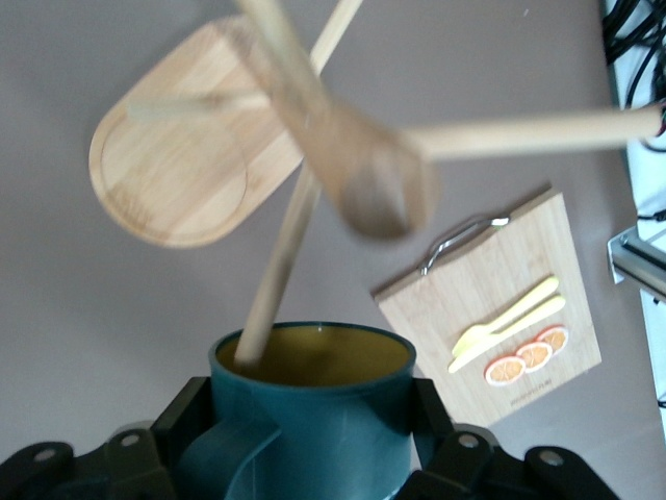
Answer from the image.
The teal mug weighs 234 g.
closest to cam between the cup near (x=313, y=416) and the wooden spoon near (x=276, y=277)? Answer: The closer one is the cup.
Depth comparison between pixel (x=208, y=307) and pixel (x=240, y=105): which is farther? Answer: pixel (x=208, y=307)
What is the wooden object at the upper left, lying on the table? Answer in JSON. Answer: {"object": "wooden board with a rounded end"}
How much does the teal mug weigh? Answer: The teal mug weighs 234 g.
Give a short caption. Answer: A robot gripper holds a teal mug above a grey table with wooden utensils and boards.
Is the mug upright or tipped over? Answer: The mug is upright.
